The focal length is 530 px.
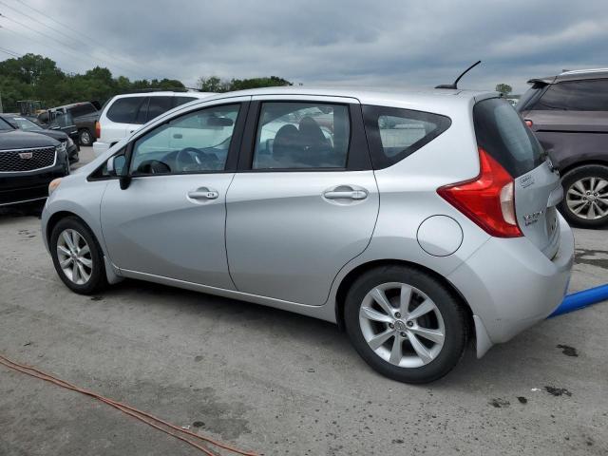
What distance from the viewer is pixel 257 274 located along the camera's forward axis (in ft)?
11.2

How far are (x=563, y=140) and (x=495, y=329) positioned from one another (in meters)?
4.55

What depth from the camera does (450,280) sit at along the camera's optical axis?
271 cm

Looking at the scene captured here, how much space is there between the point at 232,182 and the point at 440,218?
4.47 feet

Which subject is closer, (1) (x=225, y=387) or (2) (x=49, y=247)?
(1) (x=225, y=387)

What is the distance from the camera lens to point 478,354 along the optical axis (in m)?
2.82

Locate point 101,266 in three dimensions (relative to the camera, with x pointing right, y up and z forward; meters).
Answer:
(-1.62, -0.31, 4.28)

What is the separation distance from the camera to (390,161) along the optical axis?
292cm

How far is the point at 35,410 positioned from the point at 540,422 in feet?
8.48

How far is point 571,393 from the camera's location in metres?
2.90

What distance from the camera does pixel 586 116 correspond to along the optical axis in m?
6.36

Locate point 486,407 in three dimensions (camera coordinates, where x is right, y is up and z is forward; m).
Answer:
(0.96, -0.94, 2.80)

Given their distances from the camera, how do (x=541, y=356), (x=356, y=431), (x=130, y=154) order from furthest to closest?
(x=130, y=154) → (x=541, y=356) → (x=356, y=431)

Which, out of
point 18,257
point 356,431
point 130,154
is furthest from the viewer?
point 18,257

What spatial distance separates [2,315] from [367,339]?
2846 millimetres

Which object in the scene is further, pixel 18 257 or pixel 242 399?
pixel 18 257

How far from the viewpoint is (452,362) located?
284 cm

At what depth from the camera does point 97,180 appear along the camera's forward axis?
13.8 feet

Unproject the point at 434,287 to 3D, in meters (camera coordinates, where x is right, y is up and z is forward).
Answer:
(0.68, -0.31, 2.77)

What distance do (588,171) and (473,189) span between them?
4.42 meters

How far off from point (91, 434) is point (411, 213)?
194 cm

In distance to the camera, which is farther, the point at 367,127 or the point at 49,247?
the point at 49,247

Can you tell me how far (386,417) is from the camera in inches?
107
